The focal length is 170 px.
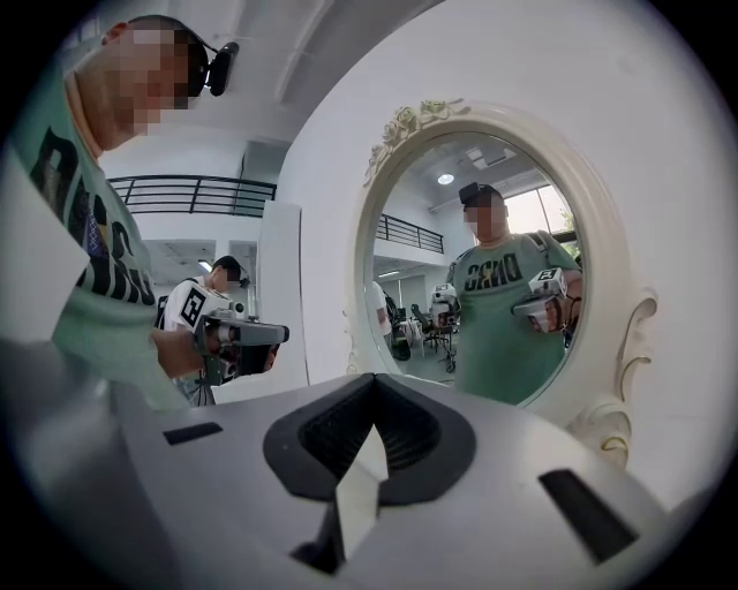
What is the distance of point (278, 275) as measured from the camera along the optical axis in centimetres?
105.6

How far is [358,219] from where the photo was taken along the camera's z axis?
45.4cm

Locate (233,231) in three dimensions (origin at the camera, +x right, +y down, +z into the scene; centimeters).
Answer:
(-260.1, -115.4, 269.6)

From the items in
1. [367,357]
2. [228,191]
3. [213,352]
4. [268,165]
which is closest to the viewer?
[213,352]

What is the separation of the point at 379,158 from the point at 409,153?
0.243 feet

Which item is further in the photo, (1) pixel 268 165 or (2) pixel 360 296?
(1) pixel 268 165

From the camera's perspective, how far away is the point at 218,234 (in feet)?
8.269

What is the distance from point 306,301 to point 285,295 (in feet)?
0.511

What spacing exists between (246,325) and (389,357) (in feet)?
1.133

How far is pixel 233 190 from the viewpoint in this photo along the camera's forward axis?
285.0 cm

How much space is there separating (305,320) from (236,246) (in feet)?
9.973

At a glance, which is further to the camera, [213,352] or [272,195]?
[272,195]

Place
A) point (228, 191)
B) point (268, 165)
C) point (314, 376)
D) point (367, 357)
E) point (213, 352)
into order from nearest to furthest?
point (213, 352), point (367, 357), point (314, 376), point (228, 191), point (268, 165)

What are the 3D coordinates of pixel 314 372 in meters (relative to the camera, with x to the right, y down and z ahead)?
(-0.358, 0.508, 1.010)

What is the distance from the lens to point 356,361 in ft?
1.616

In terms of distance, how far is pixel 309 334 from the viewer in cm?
102.8

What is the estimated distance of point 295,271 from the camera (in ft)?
3.698

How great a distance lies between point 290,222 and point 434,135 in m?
1.117

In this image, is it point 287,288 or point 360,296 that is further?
point 287,288

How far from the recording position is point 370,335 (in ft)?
1.532

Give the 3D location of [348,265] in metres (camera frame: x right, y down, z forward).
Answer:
(-0.064, -0.075, 0.491)

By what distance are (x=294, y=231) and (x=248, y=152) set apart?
446.4cm

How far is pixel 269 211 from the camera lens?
41.07 inches
